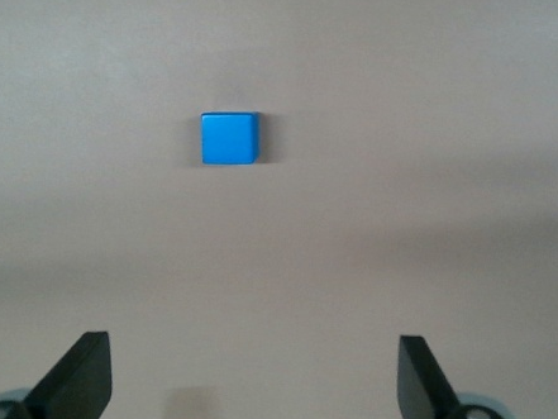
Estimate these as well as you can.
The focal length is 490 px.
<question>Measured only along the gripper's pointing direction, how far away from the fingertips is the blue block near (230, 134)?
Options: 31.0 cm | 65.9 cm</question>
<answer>31.0 cm</answer>
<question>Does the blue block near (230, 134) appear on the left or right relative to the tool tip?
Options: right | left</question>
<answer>left</answer>
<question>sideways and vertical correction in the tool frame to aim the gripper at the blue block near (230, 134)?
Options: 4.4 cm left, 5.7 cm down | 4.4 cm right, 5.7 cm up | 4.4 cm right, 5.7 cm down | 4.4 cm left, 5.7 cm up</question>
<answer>4.4 cm left, 5.7 cm up</answer>
